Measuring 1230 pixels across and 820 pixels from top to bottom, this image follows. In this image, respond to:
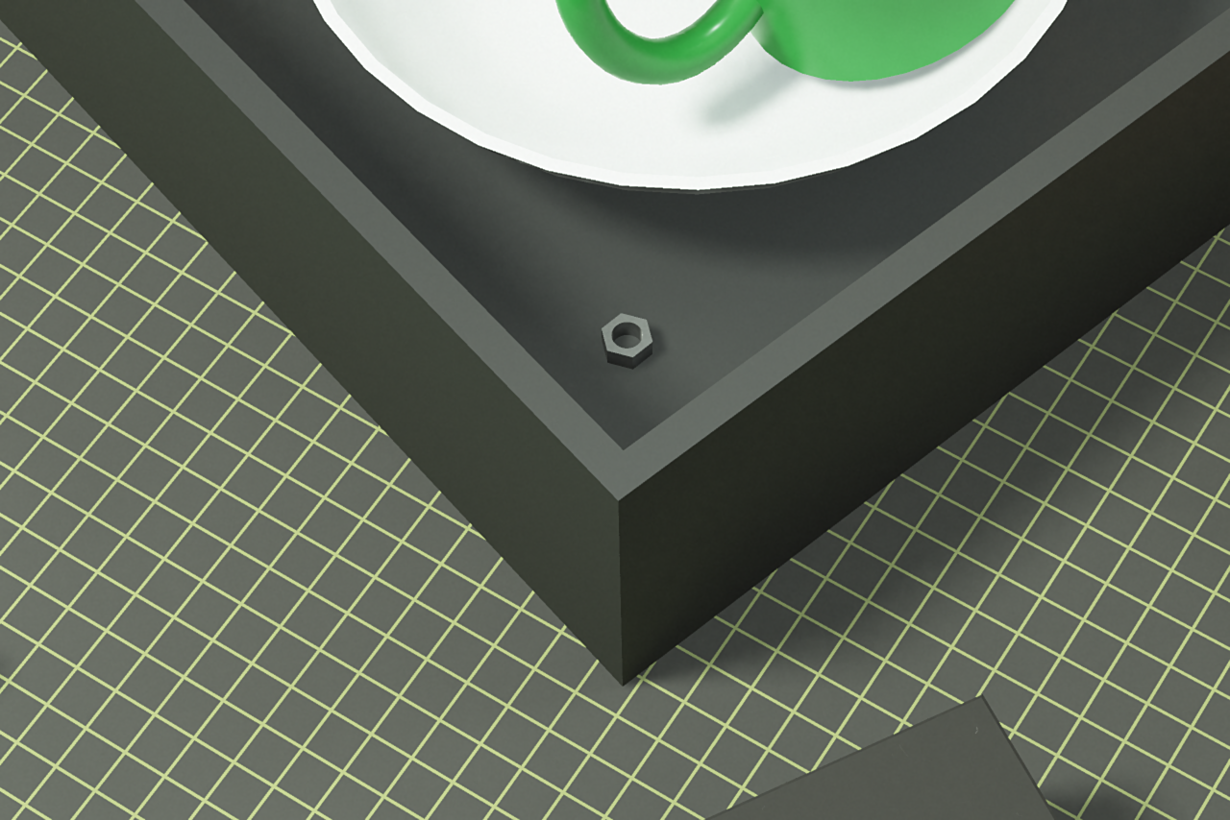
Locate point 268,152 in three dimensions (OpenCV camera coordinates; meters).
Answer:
(-0.066, -0.049, 0.598)

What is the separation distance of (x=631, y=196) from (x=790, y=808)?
171mm

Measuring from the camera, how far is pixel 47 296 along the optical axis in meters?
0.665

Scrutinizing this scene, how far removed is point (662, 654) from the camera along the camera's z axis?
619 millimetres

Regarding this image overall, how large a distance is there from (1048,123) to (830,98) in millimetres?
48

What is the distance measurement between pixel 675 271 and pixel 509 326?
37mm

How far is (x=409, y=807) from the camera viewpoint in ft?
1.981

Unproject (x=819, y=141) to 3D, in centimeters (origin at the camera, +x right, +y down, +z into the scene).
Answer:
(4.3, -5.7, 66.2)

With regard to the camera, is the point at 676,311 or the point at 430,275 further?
the point at 676,311

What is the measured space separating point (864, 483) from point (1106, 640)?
0.188 ft

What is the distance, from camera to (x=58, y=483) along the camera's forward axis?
2.105 feet

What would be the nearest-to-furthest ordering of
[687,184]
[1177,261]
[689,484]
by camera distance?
1. [689,484]
2. [687,184]
3. [1177,261]

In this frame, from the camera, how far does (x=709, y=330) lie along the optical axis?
25.80 inches

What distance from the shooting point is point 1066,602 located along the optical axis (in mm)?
625

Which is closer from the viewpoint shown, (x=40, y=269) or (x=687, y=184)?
(x=687, y=184)

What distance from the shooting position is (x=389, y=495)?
63.9 centimetres

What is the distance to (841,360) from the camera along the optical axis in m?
0.577

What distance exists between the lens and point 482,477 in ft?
2.001

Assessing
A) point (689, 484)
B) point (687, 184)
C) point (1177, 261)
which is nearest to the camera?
point (689, 484)

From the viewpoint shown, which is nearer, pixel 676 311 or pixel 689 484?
pixel 689 484

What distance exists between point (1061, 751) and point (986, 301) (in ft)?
0.291

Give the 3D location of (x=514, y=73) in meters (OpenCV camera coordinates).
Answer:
(-0.022, -0.074, 0.683)

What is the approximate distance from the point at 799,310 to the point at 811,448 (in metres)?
0.067
